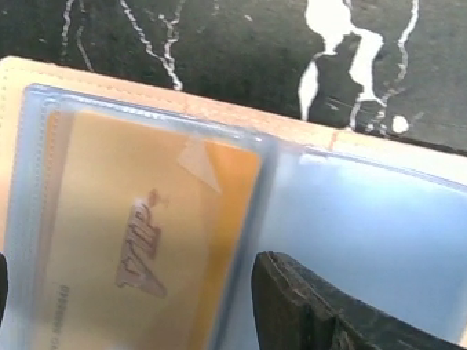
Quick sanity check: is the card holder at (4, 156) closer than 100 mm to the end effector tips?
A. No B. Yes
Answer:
B. Yes
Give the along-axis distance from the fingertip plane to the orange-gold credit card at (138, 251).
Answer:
1.0 cm
